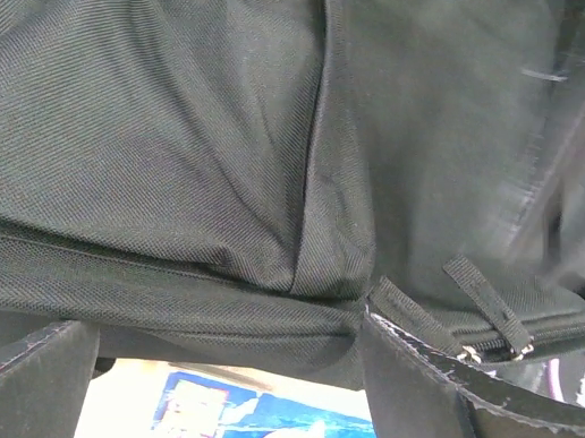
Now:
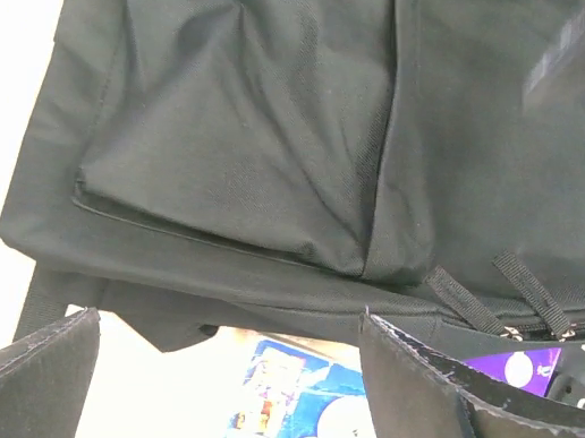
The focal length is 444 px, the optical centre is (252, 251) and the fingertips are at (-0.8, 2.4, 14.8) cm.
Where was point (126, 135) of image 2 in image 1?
out of view
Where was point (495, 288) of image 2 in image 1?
[447, 299]
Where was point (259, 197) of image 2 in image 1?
[153, 192]
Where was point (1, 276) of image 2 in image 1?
out of view
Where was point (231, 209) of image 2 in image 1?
[115, 208]
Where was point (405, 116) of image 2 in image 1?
[338, 92]
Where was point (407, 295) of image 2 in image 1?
[348, 311]
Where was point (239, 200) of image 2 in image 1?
[126, 196]
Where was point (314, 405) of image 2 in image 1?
out of view
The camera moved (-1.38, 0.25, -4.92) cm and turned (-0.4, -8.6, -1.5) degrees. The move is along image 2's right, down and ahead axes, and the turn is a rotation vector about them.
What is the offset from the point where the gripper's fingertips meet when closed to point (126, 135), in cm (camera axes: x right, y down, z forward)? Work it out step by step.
Same point in image 1: out of view, so can't triangulate
Depth by eye ≈ 20.1 cm
Right of the camera = (x − centre x) × depth ÷ focal length = (126 − 252) × 20.1 ÷ 444 = -5.7 cm
Down from the camera = (y − centre y) × depth ÷ focal length = (135 − 251) × 20.1 ÷ 444 = -5.3 cm
From the fingertips = (right, down, depth) − fingertips = (-5.7, -5.3, 20.1) − (-0.8, 2.4, 14.8) = (-4.9, -7.7, 5.3) cm
Between the fingers? no
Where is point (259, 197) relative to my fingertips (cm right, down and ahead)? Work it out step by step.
Same point in image 1: (153, 192)
Lens distortion: small
Corrected for the turn = (153, 192) rotated by (0.4, 8.6, 1.5) degrees = (223, 188)
Shift in x = 223 − 259 = -36 px
Pixels from centre = 223 − 252 = -29 px
Depth = (focal length × move right − pixels from centre × move ahead) ÷ shift = (444 × (-1.38) − (-29) × (-4.92)) ÷ (-36) = (-612.72 − 142.68) ÷ (-36) = -755.4 ÷ (-36) = 21.0 cm
Right of the camera = (x − centre x) × depth ÷ focal length = (259 − 252) × 21.0 ÷ 444 = 0.3 cm
Down from the camera = (y − centre y) × depth ÷ focal length = (197 − 251) × 21.0 ÷ 444 = -2.6 cm
From the fingertips = (right, down, depth) − fingertips = (0.3, -2.6, 21.0) − (-0.8, 2.4, 14.8) = (1.1, -5.0, 6.2) cm
Between the fingers? no
